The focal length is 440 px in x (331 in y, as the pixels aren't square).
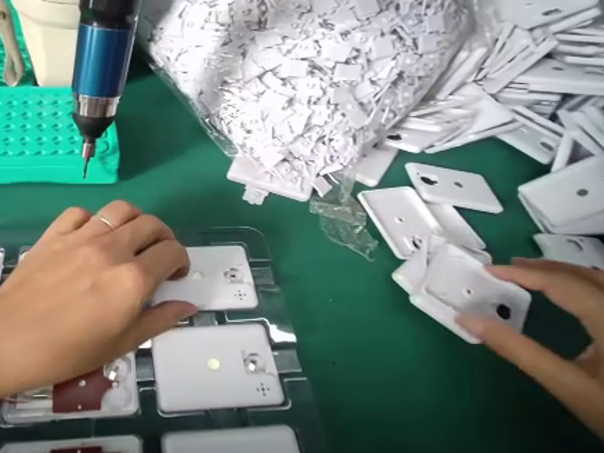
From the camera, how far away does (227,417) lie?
26.6 centimetres

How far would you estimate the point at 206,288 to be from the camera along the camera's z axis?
0.293 meters

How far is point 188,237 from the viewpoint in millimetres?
315

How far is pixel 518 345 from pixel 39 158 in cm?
31.2

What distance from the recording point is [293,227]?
0.364 meters

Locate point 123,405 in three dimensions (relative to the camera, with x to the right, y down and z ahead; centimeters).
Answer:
(-9.5, 12.7, 24.9)

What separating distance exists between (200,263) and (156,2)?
0.929 feet

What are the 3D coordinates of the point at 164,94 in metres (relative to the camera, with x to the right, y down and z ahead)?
(-0.121, -0.164, 0.387)

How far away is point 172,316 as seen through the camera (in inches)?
10.01

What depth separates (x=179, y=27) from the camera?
1.022ft

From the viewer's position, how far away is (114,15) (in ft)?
0.578

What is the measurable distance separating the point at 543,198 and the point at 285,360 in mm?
277

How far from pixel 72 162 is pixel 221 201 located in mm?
129

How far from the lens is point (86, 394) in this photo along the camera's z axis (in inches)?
9.49

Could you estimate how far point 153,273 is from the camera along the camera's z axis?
22.0cm

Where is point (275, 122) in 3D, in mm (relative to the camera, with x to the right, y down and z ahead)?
(-16, -108, 352)

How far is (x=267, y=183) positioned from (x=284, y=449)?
0.215 meters
